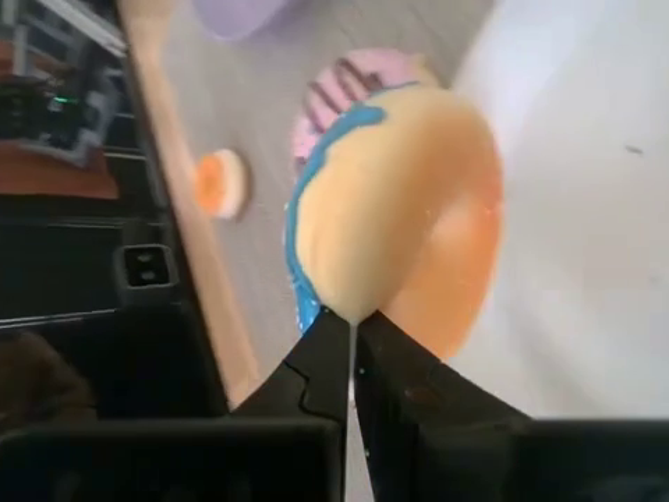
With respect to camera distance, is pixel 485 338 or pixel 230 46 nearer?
pixel 485 338

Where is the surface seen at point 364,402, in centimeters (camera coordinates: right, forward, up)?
(0.6, 8.9, -3.0)

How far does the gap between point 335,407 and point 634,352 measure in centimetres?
12.1

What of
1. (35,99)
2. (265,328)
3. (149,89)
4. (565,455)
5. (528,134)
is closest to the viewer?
(565,455)

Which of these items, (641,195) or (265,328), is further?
(265,328)

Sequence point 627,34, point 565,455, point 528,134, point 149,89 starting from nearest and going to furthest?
point 565,455, point 627,34, point 528,134, point 149,89

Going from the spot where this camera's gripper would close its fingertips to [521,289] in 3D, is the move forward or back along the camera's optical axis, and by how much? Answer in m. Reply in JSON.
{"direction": "forward", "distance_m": 0.056}

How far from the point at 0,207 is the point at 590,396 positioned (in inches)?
88.63

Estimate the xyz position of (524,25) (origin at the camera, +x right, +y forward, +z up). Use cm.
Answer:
(6.4, 15.5, 7.6)

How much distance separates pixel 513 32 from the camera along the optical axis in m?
0.16

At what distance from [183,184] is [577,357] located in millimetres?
348

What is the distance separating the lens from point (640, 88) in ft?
0.45

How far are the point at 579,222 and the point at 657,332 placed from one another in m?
0.04

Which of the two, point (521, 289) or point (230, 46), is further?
point (230, 46)

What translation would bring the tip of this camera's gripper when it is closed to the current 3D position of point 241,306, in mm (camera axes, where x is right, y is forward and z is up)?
(-74, 222, -22)

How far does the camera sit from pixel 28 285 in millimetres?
1788

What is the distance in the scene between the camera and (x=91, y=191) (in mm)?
2070

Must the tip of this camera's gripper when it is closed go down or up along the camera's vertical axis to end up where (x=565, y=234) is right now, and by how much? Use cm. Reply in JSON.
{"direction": "up", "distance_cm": 2.4}

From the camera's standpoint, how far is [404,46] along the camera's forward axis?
20.7 centimetres

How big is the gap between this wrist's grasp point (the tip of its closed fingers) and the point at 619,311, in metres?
0.09

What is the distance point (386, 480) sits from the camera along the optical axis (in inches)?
3.02

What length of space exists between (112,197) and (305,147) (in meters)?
2.19

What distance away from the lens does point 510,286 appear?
0.17 meters

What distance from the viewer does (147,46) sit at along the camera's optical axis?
477 millimetres

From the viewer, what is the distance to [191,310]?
1.270 feet

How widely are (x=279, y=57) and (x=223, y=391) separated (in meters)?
0.25

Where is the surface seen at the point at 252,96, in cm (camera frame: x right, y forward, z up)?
(-5.7, 31.0, 10.6)
